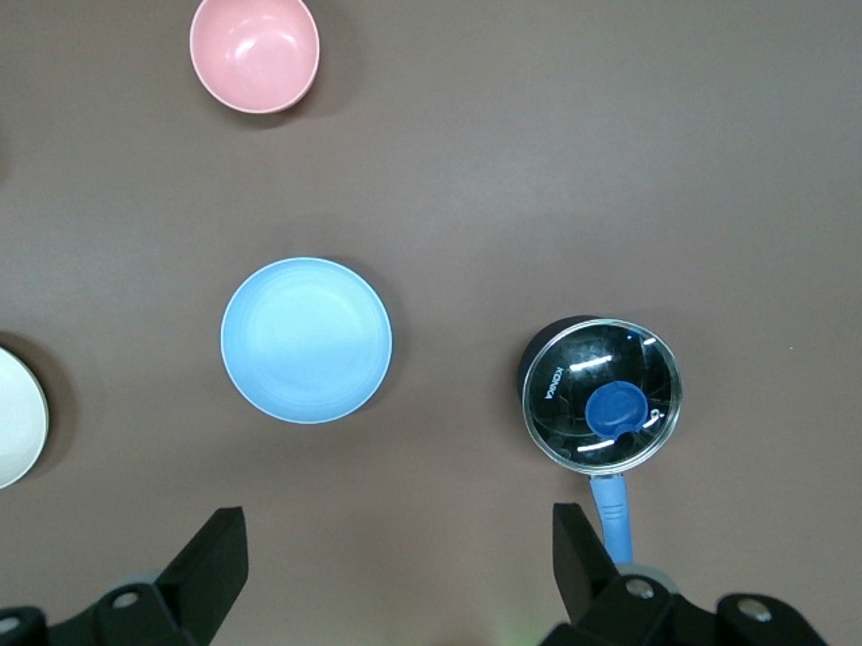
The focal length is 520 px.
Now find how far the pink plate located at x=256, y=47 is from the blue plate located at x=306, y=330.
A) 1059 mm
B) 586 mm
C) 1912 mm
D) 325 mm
D
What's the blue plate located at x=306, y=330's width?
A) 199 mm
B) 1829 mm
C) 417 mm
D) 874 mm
A
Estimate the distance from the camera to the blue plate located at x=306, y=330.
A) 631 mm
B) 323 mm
A
